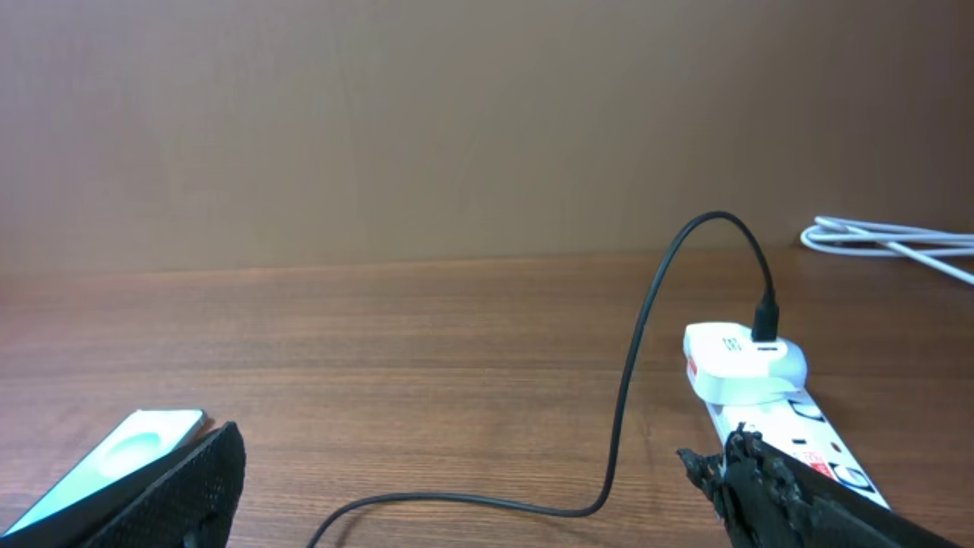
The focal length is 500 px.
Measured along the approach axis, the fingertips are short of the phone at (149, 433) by 21.5cm.
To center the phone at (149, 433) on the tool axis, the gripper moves 25.6cm left and 19.6cm down.
